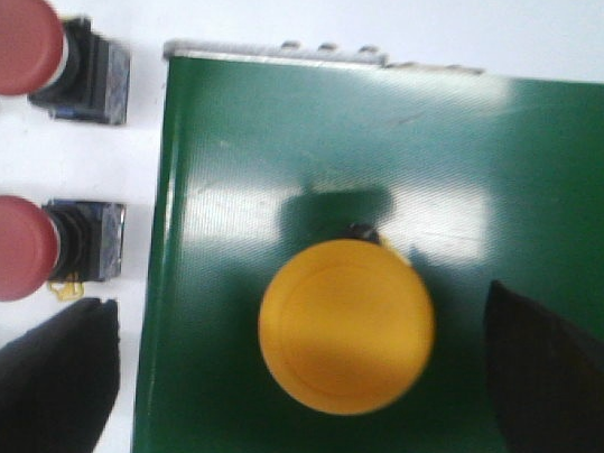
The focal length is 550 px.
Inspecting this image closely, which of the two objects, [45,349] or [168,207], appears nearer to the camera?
[45,349]

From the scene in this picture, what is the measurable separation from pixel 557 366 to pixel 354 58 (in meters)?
0.13

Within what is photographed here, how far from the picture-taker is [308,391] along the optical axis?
4.83 inches

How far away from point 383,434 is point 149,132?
170 millimetres

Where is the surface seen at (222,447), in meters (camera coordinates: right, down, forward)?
(-0.028, 0.077, 0.197)

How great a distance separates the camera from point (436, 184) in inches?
7.41

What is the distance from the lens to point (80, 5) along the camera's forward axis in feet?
0.86

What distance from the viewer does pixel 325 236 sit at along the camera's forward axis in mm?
193

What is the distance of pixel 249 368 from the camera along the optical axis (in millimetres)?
195

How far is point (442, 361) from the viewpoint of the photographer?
19.0cm

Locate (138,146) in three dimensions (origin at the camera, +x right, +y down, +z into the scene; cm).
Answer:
(-7.9, -3.9, 26.4)

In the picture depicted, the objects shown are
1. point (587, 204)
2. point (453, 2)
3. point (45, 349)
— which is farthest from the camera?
point (453, 2)

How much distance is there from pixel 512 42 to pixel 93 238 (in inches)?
8.03

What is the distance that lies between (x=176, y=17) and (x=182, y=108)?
0.296 feet

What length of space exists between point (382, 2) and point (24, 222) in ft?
0.58

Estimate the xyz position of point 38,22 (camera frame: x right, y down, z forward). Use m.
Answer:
(-0.092, -0.071, 0.190)

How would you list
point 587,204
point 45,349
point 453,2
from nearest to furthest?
point 45,349, point 587,204, point 453,2

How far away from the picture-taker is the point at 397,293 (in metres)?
0.12

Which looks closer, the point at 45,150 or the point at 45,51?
the point at 45,51

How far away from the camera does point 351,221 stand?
192 millimetres

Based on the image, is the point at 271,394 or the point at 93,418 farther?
the point at 271,394

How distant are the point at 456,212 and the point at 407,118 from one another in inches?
1.43

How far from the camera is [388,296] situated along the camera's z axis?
0.401 ft
